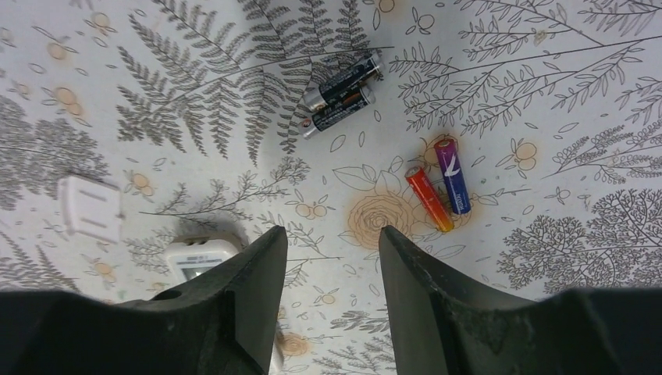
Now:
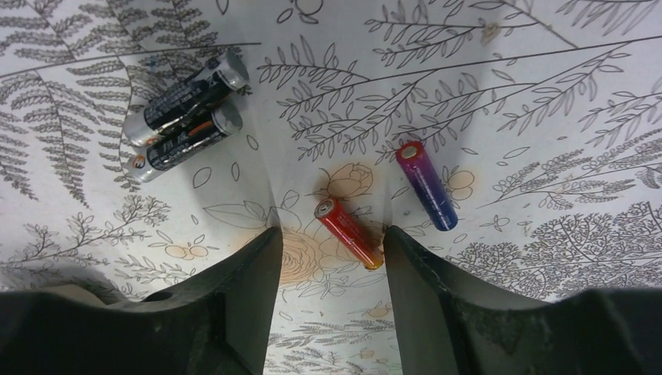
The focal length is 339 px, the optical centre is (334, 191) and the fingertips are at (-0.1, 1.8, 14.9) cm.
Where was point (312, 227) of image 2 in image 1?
[409, 191]
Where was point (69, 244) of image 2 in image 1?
[232, 198]
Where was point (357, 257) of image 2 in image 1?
[437, 224]
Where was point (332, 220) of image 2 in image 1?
[419, 187]
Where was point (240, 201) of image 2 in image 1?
[359, 164]
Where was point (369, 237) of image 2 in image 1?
[452, 204]
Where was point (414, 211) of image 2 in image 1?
[489, 179]
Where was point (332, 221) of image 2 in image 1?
[419, 187]
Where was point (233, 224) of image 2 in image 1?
[350, 186]
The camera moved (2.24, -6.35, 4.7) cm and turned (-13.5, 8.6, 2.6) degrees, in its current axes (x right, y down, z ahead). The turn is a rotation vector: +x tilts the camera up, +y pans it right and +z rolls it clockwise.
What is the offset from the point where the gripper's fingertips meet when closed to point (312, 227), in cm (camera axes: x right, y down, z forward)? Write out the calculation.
Same point in image 1: (409, 191)
Lens distortion: small
Corrected for the turn = (409, 191) rotated by (13.5, -8.6, -2.6) degrees = (356, 108)
Disparity in y = 108 - 227 = -119 px
Pixels from centre = 108 - 191 = -83 px
Depth = (focal length * move down - pixels from centre * move ahead) / disparity = (339 * (-6.35) - (-83) * 4.7) / (-119) = (-2152.65 - (-390.1)) / (-119) = -1762.55 / (-119) = 14.8 cm
Right of the camera = (x - centre x) * depth / focal length = (312 - 334) * 14.8 / 339 = -1.0 cm
Down from the camera = (y - centre y) * depth / focal length = (227 - 191) * 14.8 / 339 = 1.6 cm
From the fingertips = (right, down, depth) - fingertips = (-1.0, 1.6, 14.8) - (-0.1, 1.8, 14.9) = (-0.9, -0.2, -0.1) cm
Is that point where the fingertips would close? yes
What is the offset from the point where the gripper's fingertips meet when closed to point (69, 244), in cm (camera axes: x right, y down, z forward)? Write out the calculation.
Same point in image 1: (232, 198)
Lens distortion: small
Corrected for the turn = (232, 198) rotated by (13.5, -8.6, -2.6) degrees = (169, 121)
Disparity in y = 121 - 244 = -123 px
Pixels from centre = 121 - 191 = -70 px
Depth = (focal length * move down - pixels from centre * move ahead) / disparity = (339 * (-6.35) - (-70) * 4.7) / (-123) = (-2152.65 - (-329)) / (-123) = -1823.65 / (-123) = 14.8 cm
Right of the camera: about -11.8 cm
Down from the camera: about 2.3 cm
From the fingertips = (right, down, depth) - fingertips = (-11.8, 2.3, 14.8) - (-0.1, 1.8, 14.9) = (-11.7, 0.5, -0.1) cm
Is that point where the fingertips would close? no
